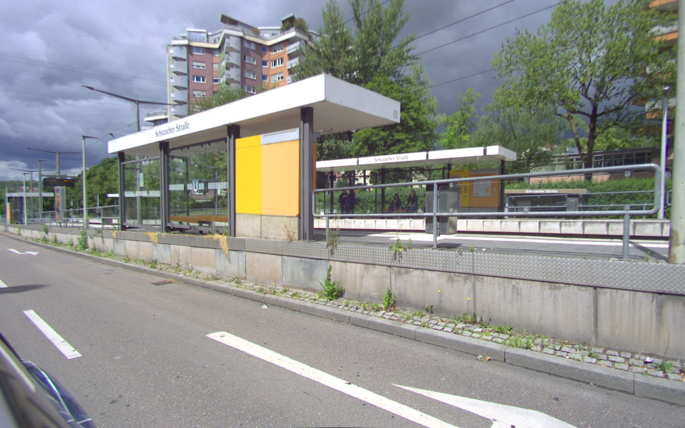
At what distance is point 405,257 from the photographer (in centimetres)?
487

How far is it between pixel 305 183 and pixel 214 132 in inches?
144

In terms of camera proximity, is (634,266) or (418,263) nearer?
(634,266)

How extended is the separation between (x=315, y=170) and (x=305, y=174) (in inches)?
13.2

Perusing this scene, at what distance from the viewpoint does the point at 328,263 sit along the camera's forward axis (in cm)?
584

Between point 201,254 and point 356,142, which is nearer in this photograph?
point 201,254

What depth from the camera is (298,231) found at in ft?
20.9

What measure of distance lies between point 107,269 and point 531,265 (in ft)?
36.1

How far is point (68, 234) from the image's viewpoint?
17396mm

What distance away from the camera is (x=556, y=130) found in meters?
32.7

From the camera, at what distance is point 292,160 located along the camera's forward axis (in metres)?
6.44

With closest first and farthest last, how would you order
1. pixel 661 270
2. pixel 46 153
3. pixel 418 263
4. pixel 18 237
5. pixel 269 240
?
pixel 661 270 → pixel 418 263 → pixel 269 240 → pixel 18 237 → pixel 46 153

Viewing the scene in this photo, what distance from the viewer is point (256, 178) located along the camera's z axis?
716 cm

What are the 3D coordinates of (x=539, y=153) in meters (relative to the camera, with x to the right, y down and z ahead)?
(18.95, -5.41, 33.41)

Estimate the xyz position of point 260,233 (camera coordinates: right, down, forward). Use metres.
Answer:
(-1.53, 0.40, 7.11)

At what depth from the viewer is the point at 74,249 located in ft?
51.5

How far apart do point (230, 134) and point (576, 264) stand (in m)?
6.68

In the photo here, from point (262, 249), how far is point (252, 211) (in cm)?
83

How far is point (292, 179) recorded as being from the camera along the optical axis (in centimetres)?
644

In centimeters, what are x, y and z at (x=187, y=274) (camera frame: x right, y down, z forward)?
(-353, 141, 840)

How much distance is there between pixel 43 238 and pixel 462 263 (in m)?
26.3

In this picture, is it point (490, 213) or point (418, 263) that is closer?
point (490, 213)

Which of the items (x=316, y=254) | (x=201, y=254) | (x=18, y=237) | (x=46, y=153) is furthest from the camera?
(x=46, y=153)
